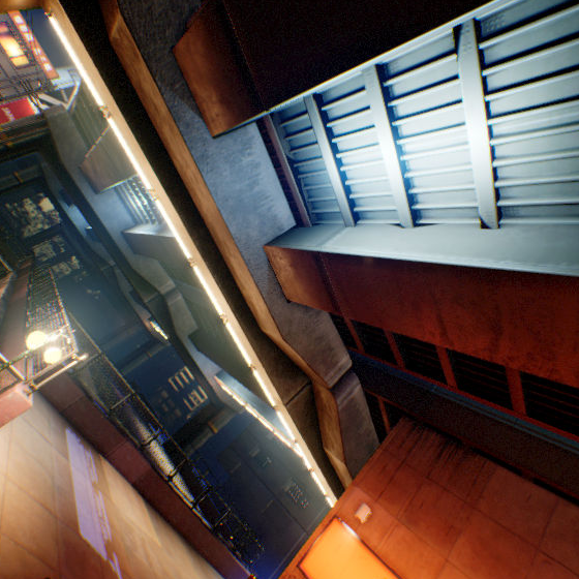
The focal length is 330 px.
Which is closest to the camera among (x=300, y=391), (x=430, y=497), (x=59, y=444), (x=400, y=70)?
(x=400, y=70)

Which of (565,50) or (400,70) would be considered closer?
(565,50)

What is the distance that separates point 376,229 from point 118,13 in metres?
7.58

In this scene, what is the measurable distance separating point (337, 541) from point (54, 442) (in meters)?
8.70

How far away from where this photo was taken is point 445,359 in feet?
30.2

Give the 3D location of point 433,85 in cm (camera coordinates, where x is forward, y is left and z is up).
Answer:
(557, -253, 358)

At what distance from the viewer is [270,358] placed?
12.8 meters

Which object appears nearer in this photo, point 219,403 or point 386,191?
point 386,191

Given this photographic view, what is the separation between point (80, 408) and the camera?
12875 mm

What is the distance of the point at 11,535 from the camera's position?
5.83m

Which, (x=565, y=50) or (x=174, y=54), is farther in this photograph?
(x=174, y=54)

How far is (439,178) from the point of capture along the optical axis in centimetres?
649

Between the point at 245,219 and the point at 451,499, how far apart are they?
9.93 m

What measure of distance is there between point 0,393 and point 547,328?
33.2 feet

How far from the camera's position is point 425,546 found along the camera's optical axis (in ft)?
29.1

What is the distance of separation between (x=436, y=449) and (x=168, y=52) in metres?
13.6

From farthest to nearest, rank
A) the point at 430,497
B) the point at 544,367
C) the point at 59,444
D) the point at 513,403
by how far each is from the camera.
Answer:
1. the point at 59,444
2. the point at 430,497
3. the point at 513,403
4. the point at 544,367

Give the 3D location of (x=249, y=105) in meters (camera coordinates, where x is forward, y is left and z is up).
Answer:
(7.01, 0.85, 3.97)

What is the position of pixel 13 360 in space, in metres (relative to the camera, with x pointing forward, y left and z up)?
(6.87, 5.51, -1.40)

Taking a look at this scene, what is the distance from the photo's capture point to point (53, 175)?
45017 millimetres

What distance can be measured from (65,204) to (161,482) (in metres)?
45.0

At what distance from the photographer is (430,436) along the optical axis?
36.8ft

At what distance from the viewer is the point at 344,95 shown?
7.00 m
